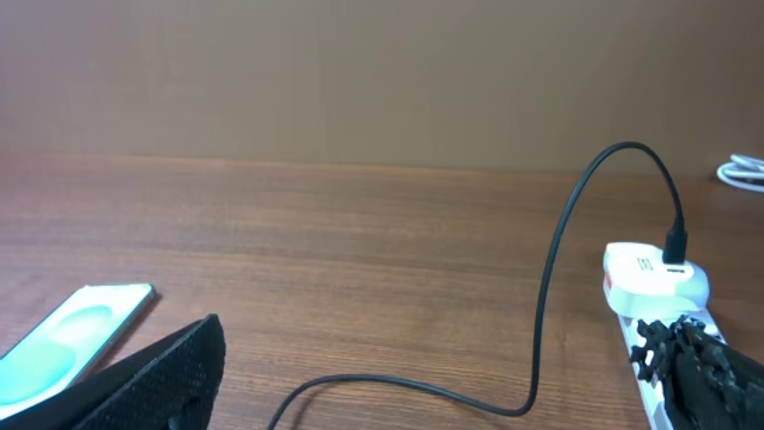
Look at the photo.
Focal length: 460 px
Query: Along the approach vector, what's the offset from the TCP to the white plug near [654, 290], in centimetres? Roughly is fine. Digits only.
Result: 19
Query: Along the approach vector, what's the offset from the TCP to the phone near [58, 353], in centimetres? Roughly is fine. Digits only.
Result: 17
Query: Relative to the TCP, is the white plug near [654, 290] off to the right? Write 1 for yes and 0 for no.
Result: 1
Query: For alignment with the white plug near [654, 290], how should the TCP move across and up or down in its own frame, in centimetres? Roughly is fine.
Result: right: 15 / down: 14
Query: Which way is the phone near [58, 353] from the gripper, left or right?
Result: left
